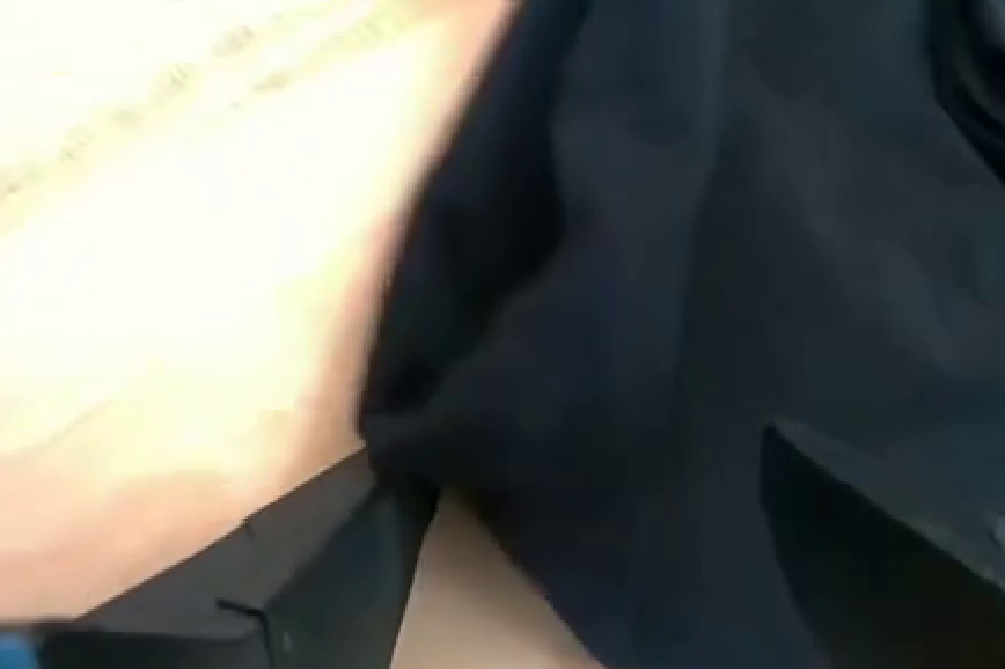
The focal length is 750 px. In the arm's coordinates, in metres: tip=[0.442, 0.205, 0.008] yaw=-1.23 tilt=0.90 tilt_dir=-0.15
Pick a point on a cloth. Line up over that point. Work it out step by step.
Cloth: at (827, 197)
Spot straight below the gripper: (550, 486)
Offset right in the image ≈ 0.082 m
Offset up in the image ≈ 0.081 m
Image right, in the arm's axes = (cos(yaw), sin(yaw)) = (cos(-1.23), sin(-1.23)) = (0.334, -0.942)
Image up, in the arm's axes = (-sin(yaw), cos(yaw)) = (0.942, 0.334)
Move = offset right × image right + offset up × image up = 0.082 × (0.334, -0.942) + 0.081 × (0.942, 0.334) = (0.104, -0.050) m
Target = tip + move = (0.442, 0.205) + (0.104, -0.050) = (0.546, 0.155) m
Length of the move = √(0.104² + (-0.050)²) = 0.115 m
Lined up to begin with (within 0.02 m)? 0.115 ≥ 0.02, so no
